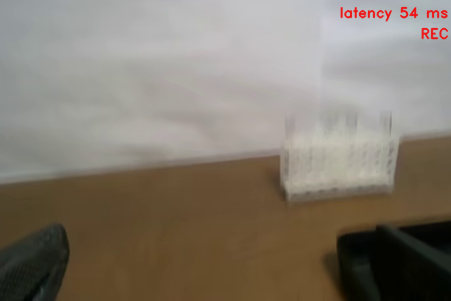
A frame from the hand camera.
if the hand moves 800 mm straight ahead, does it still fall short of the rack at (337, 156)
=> Nope
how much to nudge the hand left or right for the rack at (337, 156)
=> Right: 174 mm
